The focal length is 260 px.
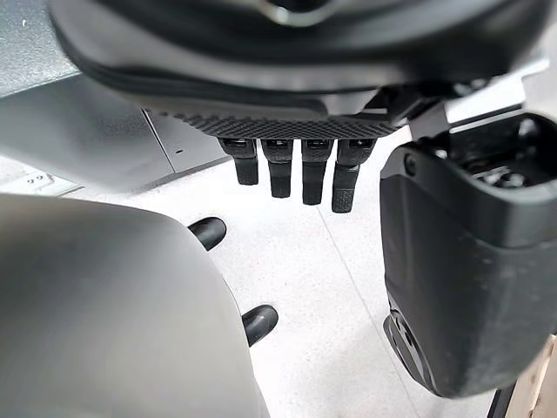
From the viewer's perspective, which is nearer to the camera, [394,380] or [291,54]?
[291,54]

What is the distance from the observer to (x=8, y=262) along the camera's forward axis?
100 mm

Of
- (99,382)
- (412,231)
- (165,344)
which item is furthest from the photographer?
(165,344)

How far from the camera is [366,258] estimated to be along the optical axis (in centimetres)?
69.3

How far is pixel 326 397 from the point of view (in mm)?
629

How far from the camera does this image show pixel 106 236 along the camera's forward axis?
0.14m

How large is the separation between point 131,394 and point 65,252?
2.72 inches

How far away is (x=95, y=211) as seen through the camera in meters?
0.14

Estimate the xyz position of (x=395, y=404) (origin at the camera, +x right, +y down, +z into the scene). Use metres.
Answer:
(0.266, 0.481, 0.682)

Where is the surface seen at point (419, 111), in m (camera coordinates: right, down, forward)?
(0.030, -0.025, 0.062)

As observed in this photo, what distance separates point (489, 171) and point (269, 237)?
0.58 metres

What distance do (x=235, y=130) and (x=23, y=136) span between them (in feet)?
0.65

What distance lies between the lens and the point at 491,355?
0.06 metres

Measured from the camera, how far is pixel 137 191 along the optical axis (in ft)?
1.80

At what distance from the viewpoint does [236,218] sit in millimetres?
606

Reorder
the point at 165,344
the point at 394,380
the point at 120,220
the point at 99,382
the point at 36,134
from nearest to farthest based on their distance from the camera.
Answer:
the point at 99,382 < the point at 165,344 < the point at 120,220 < the point at 36,134 < the point at 394,380

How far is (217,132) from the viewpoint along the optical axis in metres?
0.09

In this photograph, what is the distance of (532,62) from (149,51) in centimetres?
7.1

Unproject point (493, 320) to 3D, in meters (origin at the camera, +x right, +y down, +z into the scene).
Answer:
(0.043, 0.022, 0.057)

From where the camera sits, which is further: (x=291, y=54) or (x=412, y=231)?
(x=412, y=231)

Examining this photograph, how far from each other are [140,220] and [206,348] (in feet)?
0.27

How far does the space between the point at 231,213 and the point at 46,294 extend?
1.668 ft

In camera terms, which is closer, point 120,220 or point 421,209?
point 421,209
